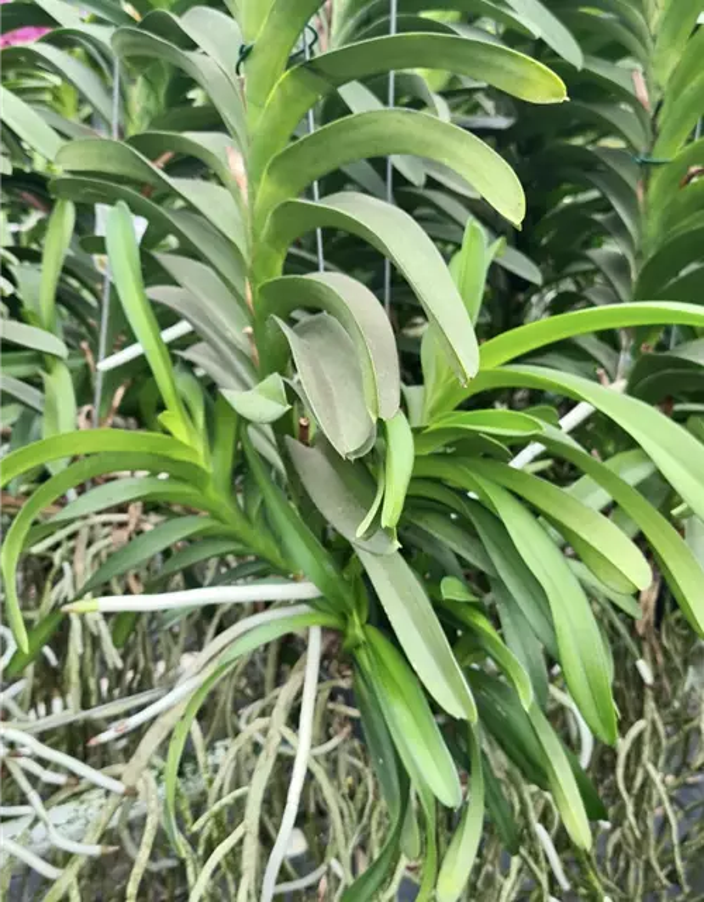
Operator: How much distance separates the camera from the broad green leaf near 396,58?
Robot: Approximately 71.3 cm
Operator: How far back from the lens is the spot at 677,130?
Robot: Approximately 92.7 cm
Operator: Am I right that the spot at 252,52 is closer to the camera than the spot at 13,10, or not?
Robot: Yes
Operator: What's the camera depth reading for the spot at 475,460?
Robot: Approximately 79.2 cm
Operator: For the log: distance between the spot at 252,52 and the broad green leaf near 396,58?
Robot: Approximately 11.4 cm
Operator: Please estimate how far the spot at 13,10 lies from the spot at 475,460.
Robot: Approximately 68.3 cm
